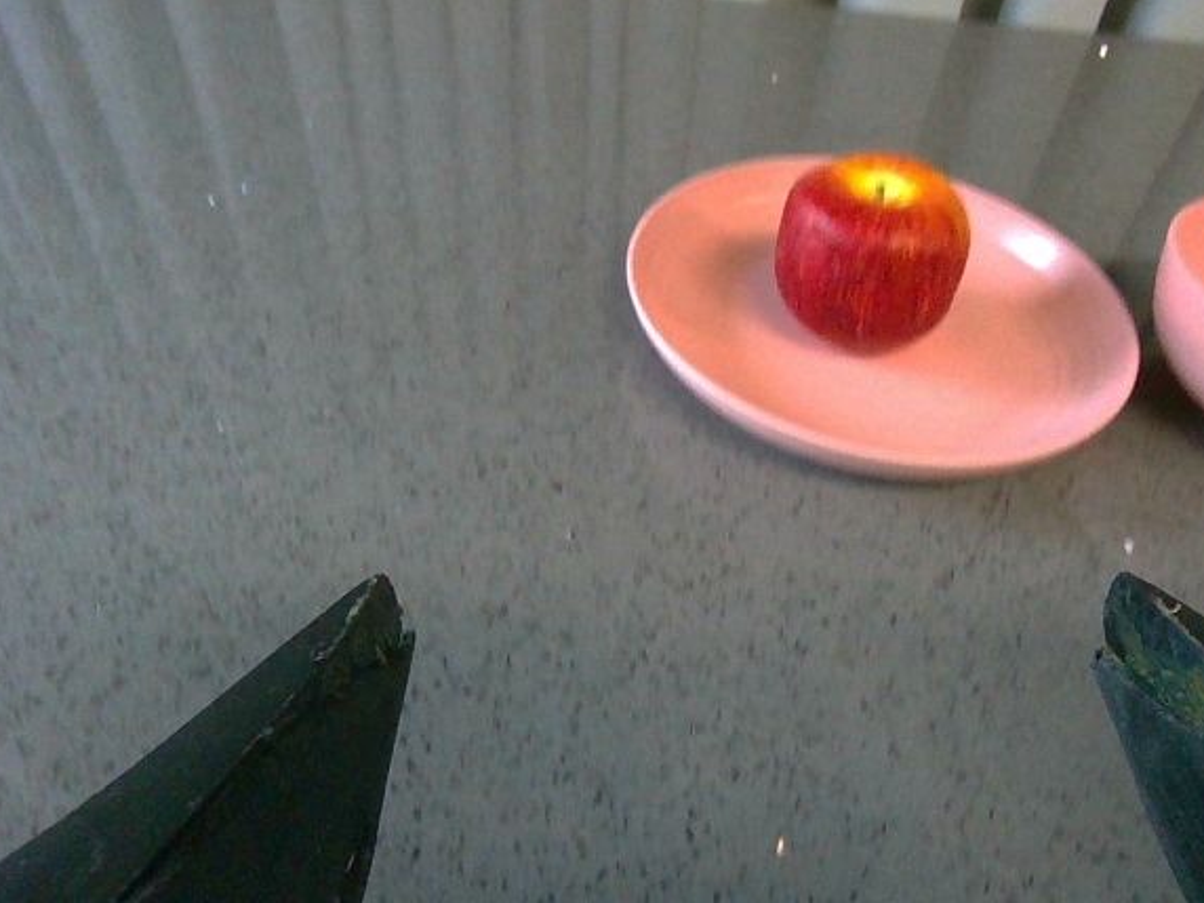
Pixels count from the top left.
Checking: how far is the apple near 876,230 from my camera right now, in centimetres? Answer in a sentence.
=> The z-distance from the camera to the apple near 876,230 is 27.8 cm.
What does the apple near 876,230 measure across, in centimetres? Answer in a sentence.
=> A grasp on the apple near 876,230 requires a jaw opening of about 6.5 cm.
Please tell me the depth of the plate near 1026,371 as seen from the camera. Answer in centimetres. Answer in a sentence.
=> The camera sees the plate near 1026,371 at a depth of 32.0 cm.
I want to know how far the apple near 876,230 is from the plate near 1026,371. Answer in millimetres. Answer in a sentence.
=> From the apple near 876,230 to the plate near 1026,371 it is 91 mm.
